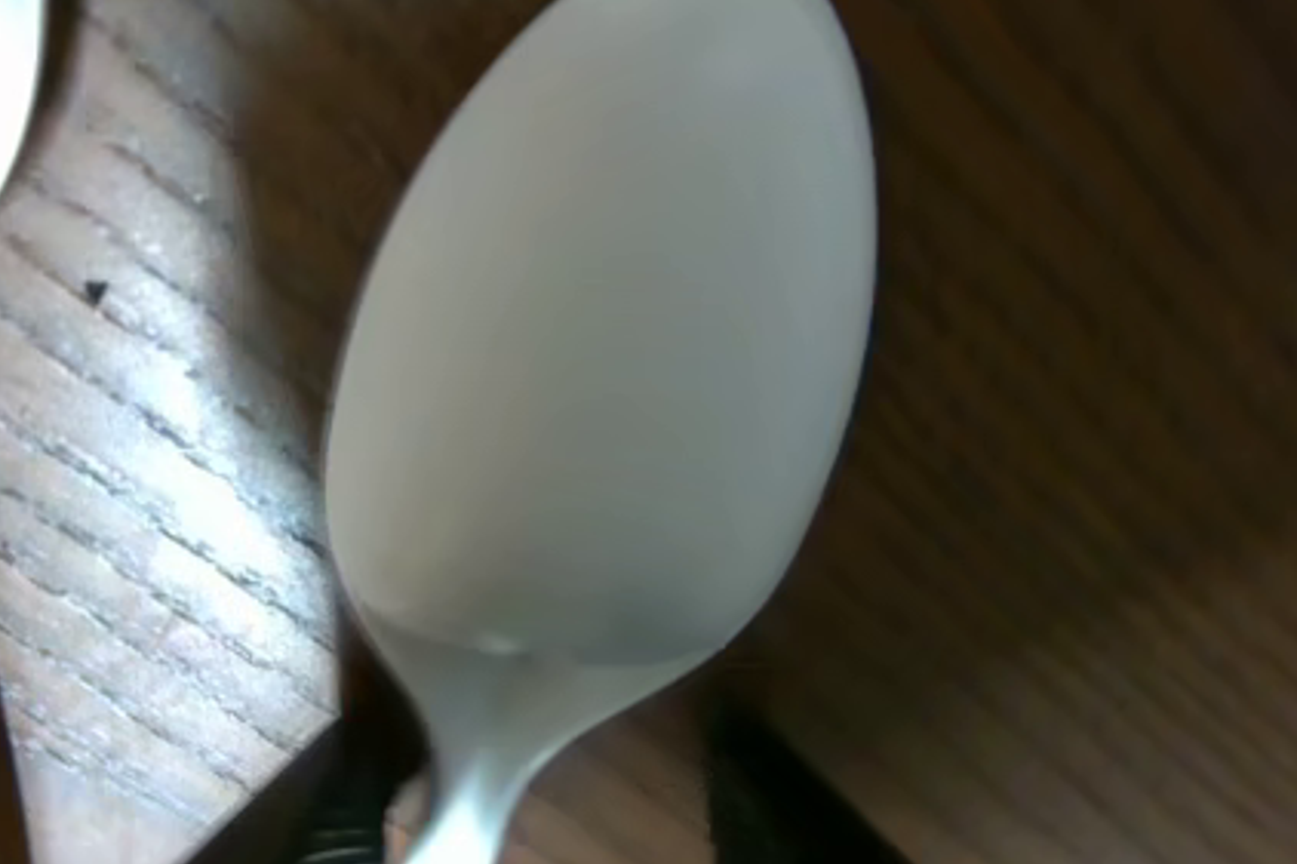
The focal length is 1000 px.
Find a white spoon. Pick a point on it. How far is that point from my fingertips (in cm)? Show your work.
Where the fingertips would meet: pixel (527, 770), depth ≈ 9.5 cm
White spoon: pixel (607, 348), depth ≈ 7.0 cm
Ahead = object depth − fingertip depth = 7.0 − 9.5 = -2.5 cm
Right of the fingertips ≈ 0.6 cm
Down from the fingertips ≈ -3.8 cm
Total distance = √(ahead² + right² + down²) = √((-2.5)² + 0.6² + (-3.8)²) = 4.6 cm
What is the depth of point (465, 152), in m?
0.065
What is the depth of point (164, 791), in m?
0.100
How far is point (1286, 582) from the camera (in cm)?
8.5
